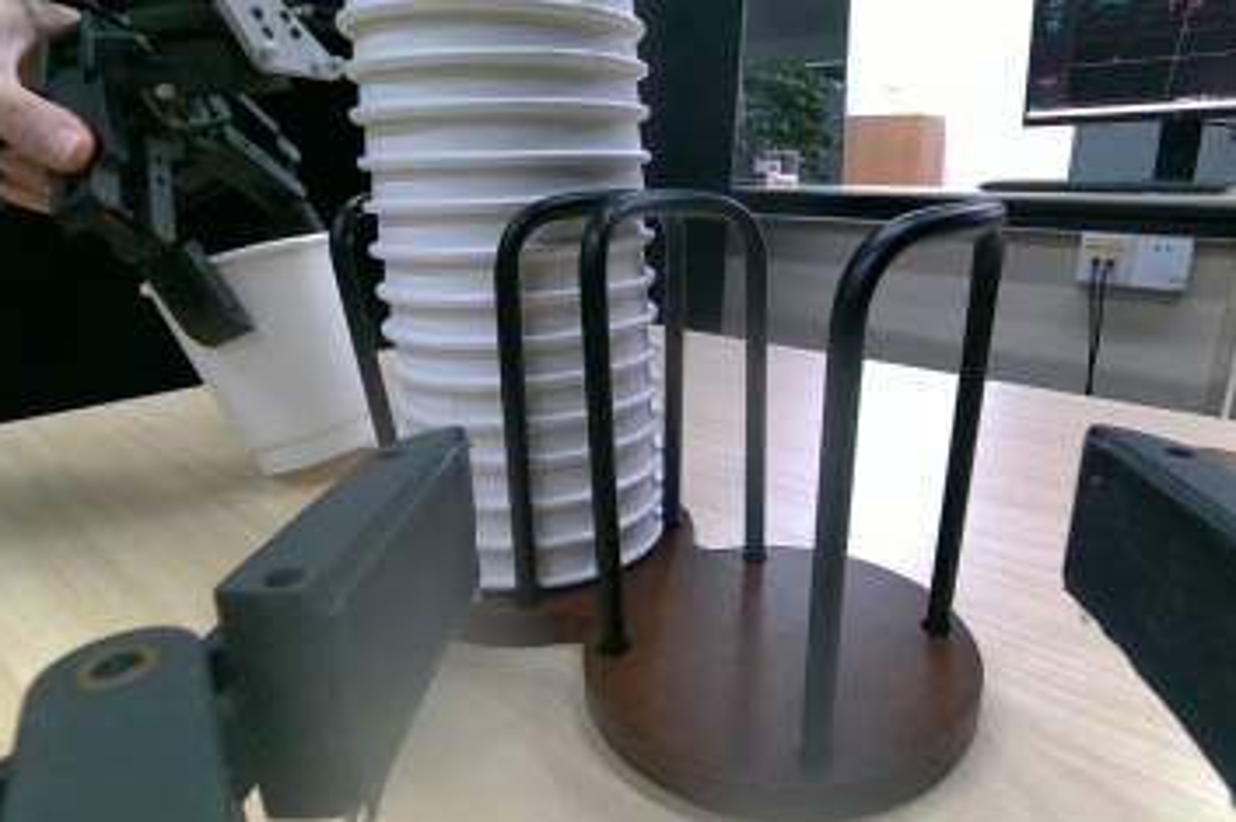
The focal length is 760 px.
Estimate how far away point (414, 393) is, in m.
0.223
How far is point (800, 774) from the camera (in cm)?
16.4
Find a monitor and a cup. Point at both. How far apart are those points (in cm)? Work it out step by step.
Monitor: at (1178, 61), depth ≈ 150.2 cm
Cup: at (281, 376), depth ≈ 32.3 cm
Difference across the image ≈ 131.8 cm
Depth difference = 150.2 − 32.3 = 117.9 cm
Distance = √(difference across the image² + depth difference²) = √(131.8² + 117.9²) = 176.8 cm
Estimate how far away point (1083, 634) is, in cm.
23.0
